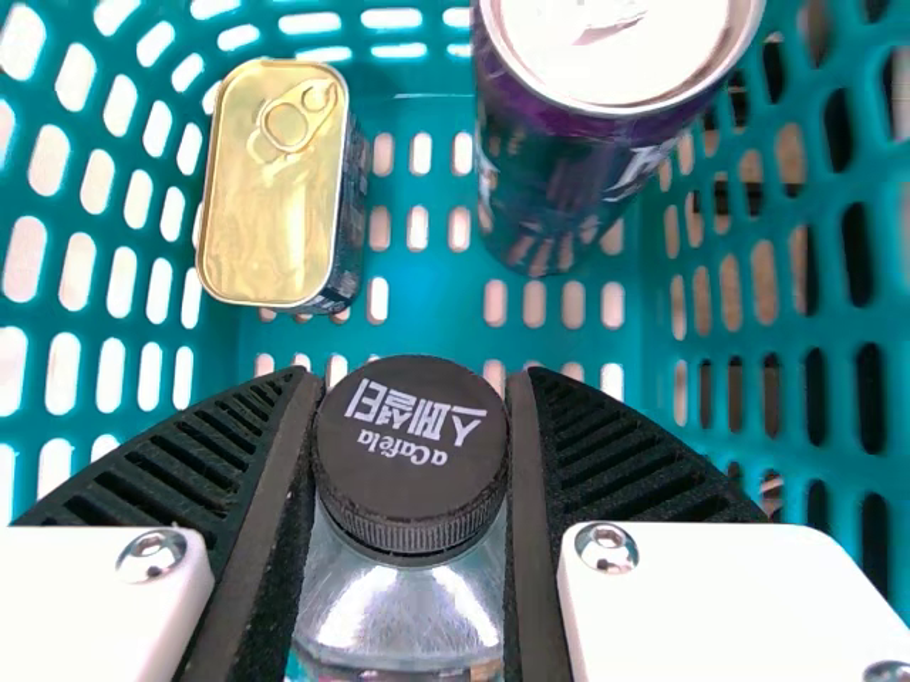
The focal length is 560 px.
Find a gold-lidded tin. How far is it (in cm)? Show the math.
Location: (289, 149)
Endpoints: (273, 309), (302, 62)
Apparent size = sqrt((302 - 273)**2 + (309 - 62)**2) = 249 px
Real size ~ 10.4 cm
Distance = focal length * real size / apparent size = 560 * 10.4 / 249 = 23.4 cm
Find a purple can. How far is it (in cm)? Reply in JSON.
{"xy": [592, 85], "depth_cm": 11.0}
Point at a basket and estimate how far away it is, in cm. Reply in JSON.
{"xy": [741, 309], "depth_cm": 17.8}
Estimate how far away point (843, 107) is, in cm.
13.6
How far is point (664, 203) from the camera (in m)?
0.23
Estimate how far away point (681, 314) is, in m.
0.22
